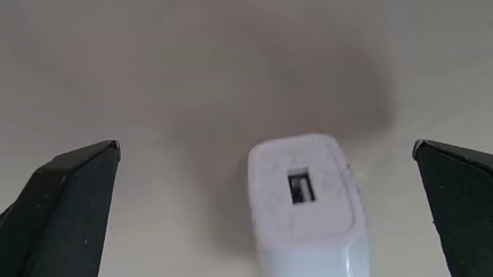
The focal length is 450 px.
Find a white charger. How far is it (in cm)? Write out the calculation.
Position in the image: (310, 247)
Edge pixels: (263, 268), (367, 248)
Size in pixels = sqrt((367 - 263)^2 + (268 - 248)^2) = 106 px
True size ≈ 2.1 cm
Distance = focal length * true size / size in pixels = 450 * 2.1 / 106 = 8.9 cm
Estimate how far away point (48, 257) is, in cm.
6.5
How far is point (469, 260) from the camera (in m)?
0.082
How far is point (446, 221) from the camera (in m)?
0.090
